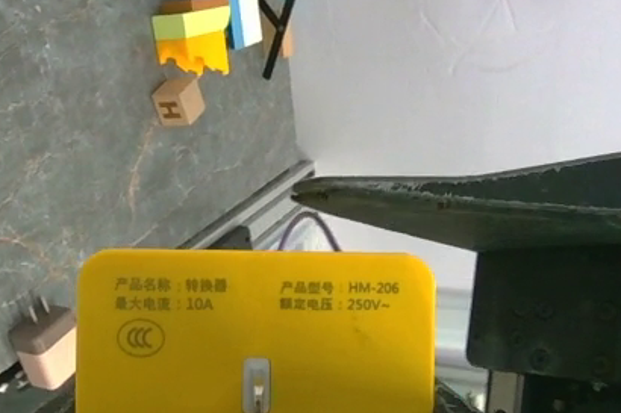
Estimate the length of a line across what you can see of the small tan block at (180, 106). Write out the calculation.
Real size ≈ 4.1 cm
Edge pixels: (172, 78), (185, 125)
Size in the image = √((185 − 172)² + (125 − 78)²) = 49 px
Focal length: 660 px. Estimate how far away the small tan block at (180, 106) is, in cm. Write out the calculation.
Depth = focal length × real size / size in the image = 660 × 4.1 / 49 = 55.2 cm
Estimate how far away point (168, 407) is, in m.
0.11
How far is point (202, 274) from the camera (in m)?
0.11
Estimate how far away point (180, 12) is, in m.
0.54
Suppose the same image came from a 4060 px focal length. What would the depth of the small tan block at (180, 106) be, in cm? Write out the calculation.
Depth = focal length × real size / size in the image = 4060 × 4.1 / 49 = 339.7 cm
